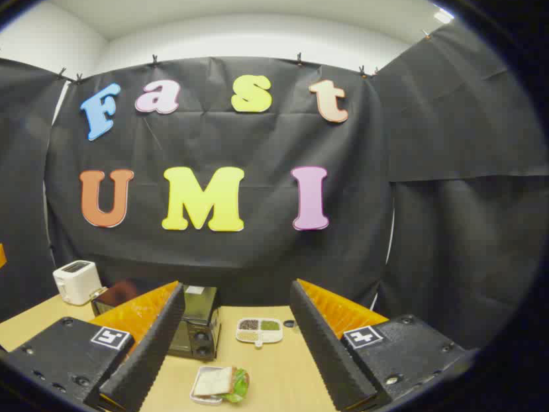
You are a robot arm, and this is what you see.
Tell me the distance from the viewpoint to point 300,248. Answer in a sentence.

Point 300,248 is at a depth of 88.1 cm.

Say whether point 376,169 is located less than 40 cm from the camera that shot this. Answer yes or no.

no

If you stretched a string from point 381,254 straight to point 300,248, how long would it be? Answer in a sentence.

The segment joining point 381,254 and point 300,248 has a length of 43.3 cm.

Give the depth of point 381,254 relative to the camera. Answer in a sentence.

Seen from the camera, point 381,254 lies at a depth of 93.2 cm.

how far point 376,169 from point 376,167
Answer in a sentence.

A straight line from point 376,169 to point 376,167 would be 1.1 cm long.

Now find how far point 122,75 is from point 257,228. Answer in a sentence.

Going straight from point 257,228 to point 122,75 covers 114.5 cm.

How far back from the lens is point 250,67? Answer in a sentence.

The camera sees point 250,67 at a depth of 84.4 cm.

